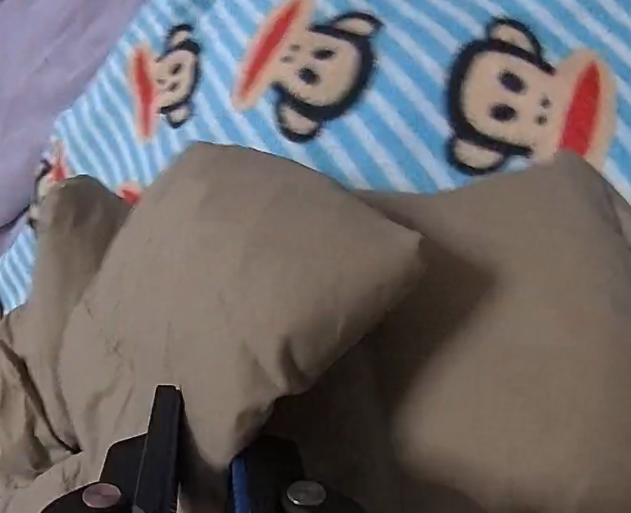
### Straight-line distance, point (381, 455) to point (576, 119) in centimetres? Format: JSON
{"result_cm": 16.3}

### Estimate how far from the lens point (133, 5) is. Answer in centimetres. Format: JSON
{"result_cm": 38.7}

### Range to point (576, 119) in centimetres? Format: JSON
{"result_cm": 19.0}

